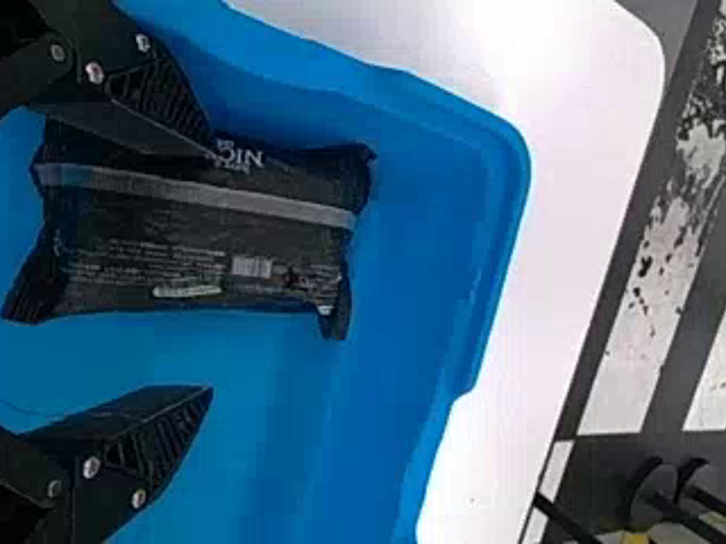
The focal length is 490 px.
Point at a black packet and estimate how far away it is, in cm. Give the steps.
Pixel: (178, 232)
Edge pixels: (43, 223), (348, 244)
Size in pixels = √((348 - 43)² + (244 - 223)²) = 306 px
Physical size ≈ 11.1 cm
Distance from the camera = focal length · physical size / size in pixels = 490 · 11.1 / 306 = 17.8 cm
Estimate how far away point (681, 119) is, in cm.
158.4
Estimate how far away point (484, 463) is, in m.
0.355
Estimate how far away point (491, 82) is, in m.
0.276
